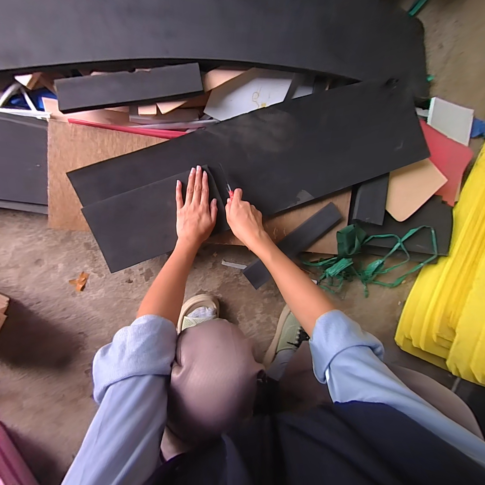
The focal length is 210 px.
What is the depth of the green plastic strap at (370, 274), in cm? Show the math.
Edges: (303, 262), (424, 265)
True size ≈ 34.4 cm
Size in the image = √((424 - 303)² + (265 - 262)²) = 121 px
Depth = focal length × true size / size in the image = 210 × 34.4 / 121 = 59.7 cm
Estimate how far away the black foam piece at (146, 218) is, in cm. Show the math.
Edges: (95, 239), (219, 193)
True size ≈ 29.4 cm
Size in the image = √((219 - 95)² + (239 - 193)²) = 132 px
Depth = focal length × true size / size in the image = 210 × 29.4 / 132 = 46.8 cm
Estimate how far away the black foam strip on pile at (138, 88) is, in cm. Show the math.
Edges: (57, 96), (201, 79)
True size ≈ 28.8 cm
Size in the image = √((201 - 57)² + (96 - 79)²) = 145 px
Depth = focal length × true size / size in the image = 210 × 28.8 / 145 = 41.7 cm
